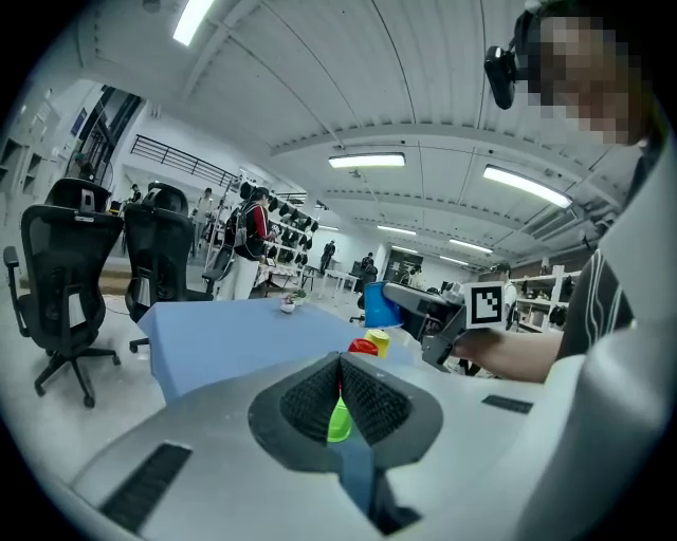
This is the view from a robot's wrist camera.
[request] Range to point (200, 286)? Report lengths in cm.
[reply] 218.5
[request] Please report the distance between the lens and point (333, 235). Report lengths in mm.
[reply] 5271
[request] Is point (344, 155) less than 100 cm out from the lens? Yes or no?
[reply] no
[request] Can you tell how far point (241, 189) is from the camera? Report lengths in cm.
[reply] 203.0
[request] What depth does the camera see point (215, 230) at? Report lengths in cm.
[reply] 230.2
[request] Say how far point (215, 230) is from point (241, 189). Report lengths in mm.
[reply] 885
